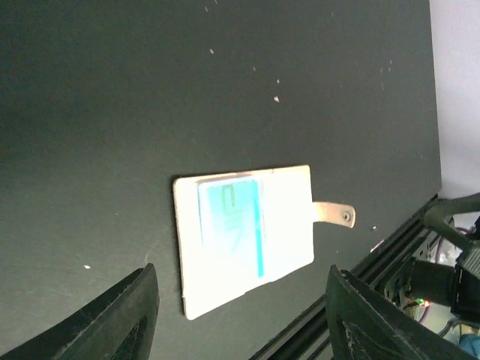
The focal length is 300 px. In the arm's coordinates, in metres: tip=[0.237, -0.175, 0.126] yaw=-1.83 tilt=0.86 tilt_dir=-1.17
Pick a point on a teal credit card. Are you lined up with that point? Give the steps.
Teal credit card: pixel (229, 202)
Spot straight below the gripper: (116, 239)
Offset right in the picture ≈ 0.083 m
Offset up in the picture ≈ 0.022 m
Picture right, in the arm's axes = (cos(yaw), sin(yaw)) = (cos(-1.83), sin(-1.83)) = (-0.256, -0.967)
Picture up, in the arm's axes = (-sin(yaw), cos(yaw)) = (0.967, -0.256)
Move = offset right × picture right + offset up × picture up = 0.083 × (-0.256, -0.967) + 0.022 × (0.967, -0.256) = (0.000, -0.086) m
Goal = tip + move = (0.237, -0.175) + (0.000, -0.086) = (0.237, -0.261) m
Distance to move = √(0.000² + (-0.086)²) = 0.086 m
Lined up (within 0.02 m)? 0.086 ≥ 0.02, so no
